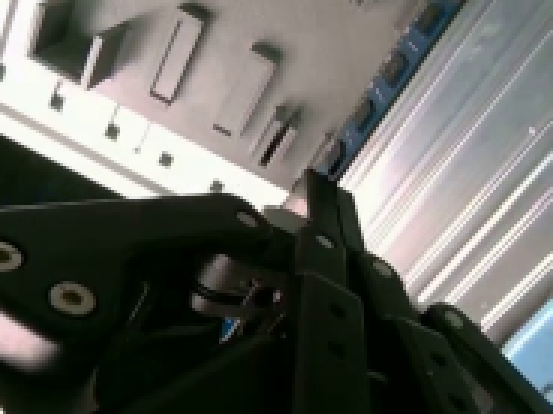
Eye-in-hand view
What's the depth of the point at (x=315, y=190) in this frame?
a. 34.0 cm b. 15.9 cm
b. 15.9 cm
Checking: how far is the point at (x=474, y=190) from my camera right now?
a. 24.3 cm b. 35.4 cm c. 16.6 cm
b. 35.4 cm
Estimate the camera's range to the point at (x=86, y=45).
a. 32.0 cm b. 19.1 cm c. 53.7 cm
a. 32.0 cm
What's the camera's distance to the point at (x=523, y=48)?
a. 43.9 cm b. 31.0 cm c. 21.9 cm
b. 31.0 cm
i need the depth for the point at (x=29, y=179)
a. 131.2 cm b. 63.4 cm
a. 131.2 cm
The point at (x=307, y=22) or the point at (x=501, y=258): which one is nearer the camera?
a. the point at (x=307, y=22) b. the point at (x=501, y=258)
a. the point at (x=307, y=22)
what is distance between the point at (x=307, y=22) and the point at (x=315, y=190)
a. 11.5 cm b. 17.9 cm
b. 17.9 cm
